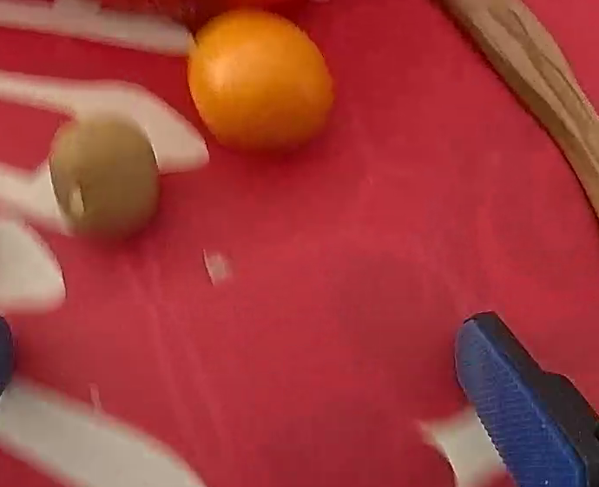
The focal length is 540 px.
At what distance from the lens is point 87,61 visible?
14.7cm

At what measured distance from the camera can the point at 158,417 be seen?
0.352ft

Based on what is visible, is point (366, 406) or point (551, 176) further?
point (551, 176)

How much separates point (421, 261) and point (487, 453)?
50mm

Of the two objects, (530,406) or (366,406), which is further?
(366,406)

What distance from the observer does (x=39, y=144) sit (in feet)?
0.435

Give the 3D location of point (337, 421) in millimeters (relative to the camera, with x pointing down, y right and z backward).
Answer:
(39, 9, -112)

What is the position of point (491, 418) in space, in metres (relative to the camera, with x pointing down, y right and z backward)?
(0.036, 0.039, -0.100)

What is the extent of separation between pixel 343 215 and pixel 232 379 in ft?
0.160

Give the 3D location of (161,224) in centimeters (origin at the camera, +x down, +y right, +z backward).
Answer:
(-0.4, -3.3, -12.7)

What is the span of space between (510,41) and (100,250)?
0.141 metres

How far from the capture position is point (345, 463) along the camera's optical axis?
0.354 ft

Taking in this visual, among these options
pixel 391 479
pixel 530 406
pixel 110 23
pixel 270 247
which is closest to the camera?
pixel 530 406

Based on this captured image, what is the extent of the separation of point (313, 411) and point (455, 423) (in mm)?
32

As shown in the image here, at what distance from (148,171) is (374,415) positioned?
73 mm

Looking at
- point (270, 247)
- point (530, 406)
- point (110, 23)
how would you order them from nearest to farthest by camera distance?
point (530, 406)
point (270, 247)
point (110, 23)

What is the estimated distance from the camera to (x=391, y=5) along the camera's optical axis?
0.172m

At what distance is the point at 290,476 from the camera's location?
105mm

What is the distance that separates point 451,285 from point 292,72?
6.4 centimetres

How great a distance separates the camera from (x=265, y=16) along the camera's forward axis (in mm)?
123

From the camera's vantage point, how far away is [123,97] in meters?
0.142

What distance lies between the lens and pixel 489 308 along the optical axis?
5.00 inches
